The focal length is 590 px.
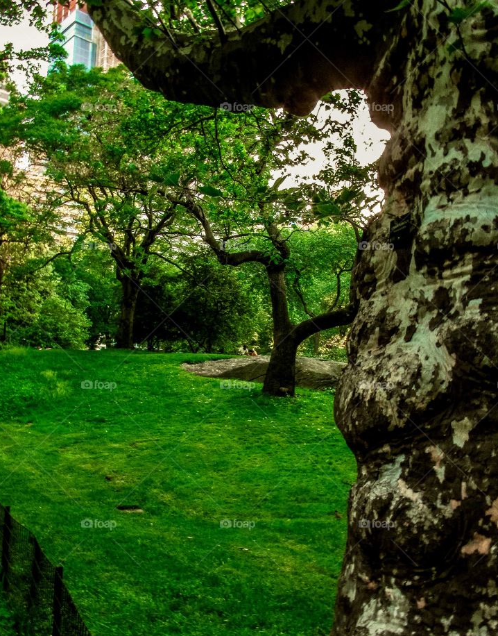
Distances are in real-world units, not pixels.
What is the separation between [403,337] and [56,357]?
24.8 meters

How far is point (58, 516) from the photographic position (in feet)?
33.4

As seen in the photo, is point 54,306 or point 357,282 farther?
point 54,306

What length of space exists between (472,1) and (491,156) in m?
0.89

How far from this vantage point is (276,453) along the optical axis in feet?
49.1

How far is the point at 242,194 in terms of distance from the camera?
12108mm

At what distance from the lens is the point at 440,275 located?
2.99 meters

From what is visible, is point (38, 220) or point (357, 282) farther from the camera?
point (38, 220)

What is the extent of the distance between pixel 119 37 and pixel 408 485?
177 inches

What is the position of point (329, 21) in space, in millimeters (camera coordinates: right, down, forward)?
(533, -1966, 3948)

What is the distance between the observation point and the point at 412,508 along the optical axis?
268cm

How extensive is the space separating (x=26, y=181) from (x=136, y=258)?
8.42 metres

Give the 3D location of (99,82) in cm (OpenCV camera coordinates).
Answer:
(-514, -806, 2007)

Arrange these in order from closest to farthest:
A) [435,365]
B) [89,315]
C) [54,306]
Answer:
1. [435,365]
2. [54,306]
3. [89,315]

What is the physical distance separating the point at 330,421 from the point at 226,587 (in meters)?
10.2

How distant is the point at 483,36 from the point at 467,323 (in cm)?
145

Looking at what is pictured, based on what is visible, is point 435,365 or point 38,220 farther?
point 38,220

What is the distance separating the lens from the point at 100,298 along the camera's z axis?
43644mm

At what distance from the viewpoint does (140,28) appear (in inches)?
196

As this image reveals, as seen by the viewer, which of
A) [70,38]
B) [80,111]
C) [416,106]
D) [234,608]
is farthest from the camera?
[80,111]

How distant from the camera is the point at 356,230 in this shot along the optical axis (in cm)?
828

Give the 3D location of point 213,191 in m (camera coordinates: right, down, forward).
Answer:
(-0.21, -0.74, 3.46)

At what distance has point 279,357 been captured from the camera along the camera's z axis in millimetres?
19030
